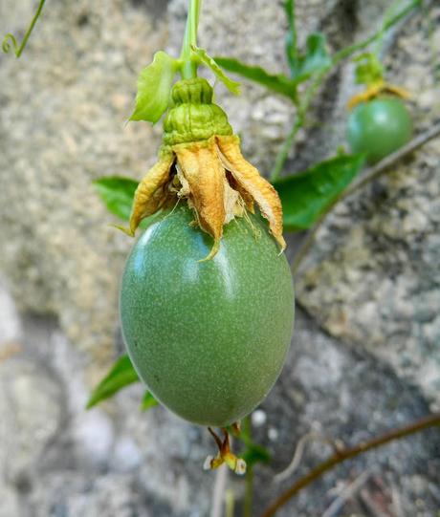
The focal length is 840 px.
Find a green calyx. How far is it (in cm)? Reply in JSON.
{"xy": [193, 114], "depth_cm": 21.1}
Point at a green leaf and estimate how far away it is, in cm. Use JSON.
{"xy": [316, 190], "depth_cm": 28.1}
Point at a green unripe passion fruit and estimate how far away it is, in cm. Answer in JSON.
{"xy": [208, 316], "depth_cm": 19.6}
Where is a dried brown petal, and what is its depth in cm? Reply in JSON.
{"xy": [204, 185], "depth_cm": 20.2}
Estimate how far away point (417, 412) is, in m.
0.302
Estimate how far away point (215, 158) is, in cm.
20.8
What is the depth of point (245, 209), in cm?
21.0
